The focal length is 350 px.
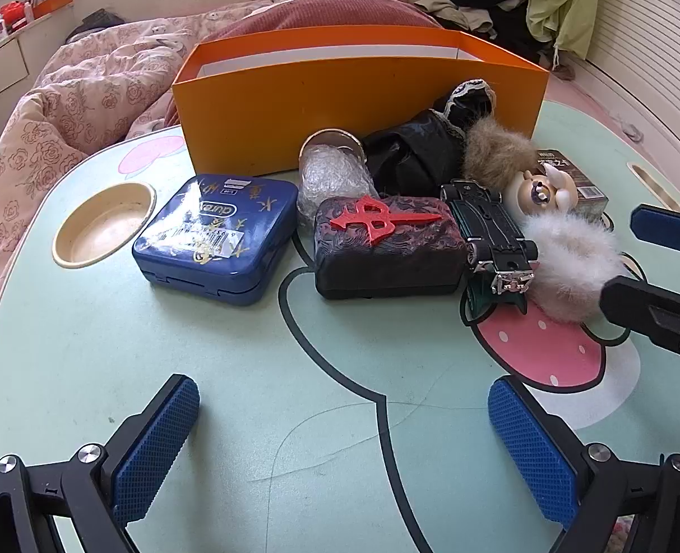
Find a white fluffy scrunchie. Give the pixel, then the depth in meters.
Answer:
(570,268), 0.116 meters

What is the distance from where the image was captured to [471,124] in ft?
0.52

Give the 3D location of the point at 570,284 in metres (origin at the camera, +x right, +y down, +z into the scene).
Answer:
(0.091, 0.003, 0.115)

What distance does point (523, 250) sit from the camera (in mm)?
122

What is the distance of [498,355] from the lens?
4.79 inches

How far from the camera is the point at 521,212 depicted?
14.9cm

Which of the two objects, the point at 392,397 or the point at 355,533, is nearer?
the point at 355,533

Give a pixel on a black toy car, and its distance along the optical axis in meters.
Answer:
(492, 235), 0.129 meters

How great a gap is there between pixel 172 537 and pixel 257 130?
0.616ft

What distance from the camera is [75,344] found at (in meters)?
0.12

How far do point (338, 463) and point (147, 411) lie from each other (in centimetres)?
6.0

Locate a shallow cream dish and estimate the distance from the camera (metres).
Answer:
(103, 224), 0.184 metres

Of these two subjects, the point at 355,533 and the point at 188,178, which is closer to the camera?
the point at 355,533

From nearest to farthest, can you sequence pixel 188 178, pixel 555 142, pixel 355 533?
pixel 355 533, pixel 188 178, pixel 555 142

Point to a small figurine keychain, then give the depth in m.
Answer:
(540, 194), 0.136 m

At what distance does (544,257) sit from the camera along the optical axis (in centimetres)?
12.2

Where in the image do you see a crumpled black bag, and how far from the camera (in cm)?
(413, 155), 15.5 cm

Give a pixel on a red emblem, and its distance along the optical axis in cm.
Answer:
(379, 221), 12.9 cm

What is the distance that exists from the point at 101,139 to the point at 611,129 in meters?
1.14

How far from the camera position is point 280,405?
11.1 cm

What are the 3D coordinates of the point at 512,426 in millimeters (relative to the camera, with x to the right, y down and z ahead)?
(53, 46, 89)

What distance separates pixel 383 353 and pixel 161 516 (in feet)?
0.33

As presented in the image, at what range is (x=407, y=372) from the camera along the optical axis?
11.9 cm
